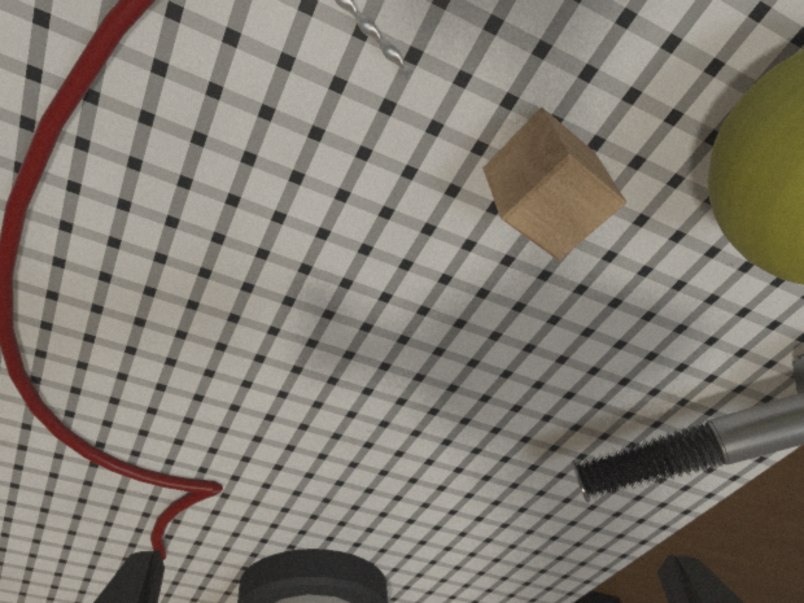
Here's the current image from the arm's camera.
Robot, is the bolt under 100 mm from your finger tips? Write 1 for yes and 0 for no.
0

how far ahead along the gripper direction is the surface at (573,235)
(Unit: millimetres) Use a full sentence.
Along the gripper's pointing direction, the surface at (573,235) lies ahead of the fingertips by 102 mm.

Which way to the block from the tool tip, left or right? Use a full sentence.
For alignment with the block, the direction of travel is right.

gripper axis vs the surface at (573,235): inside 35 mm? Write 1 for yes and 0 for no.
0

How far forward along the gripper's pointing direction does the block sit relative to the gripper's fingertips? (Unit: millimetres) Use a full sentence.
Measured along the approach axis, the fingertips are short of the block by 102 mm.

how far ahead along the gripper direction is the surface at (418,409)
(Unit: millimetres) Use a full sentence.
Moving straight along its axis, the tool tip reaches the level of the surface at (418,409) after 135 mm.

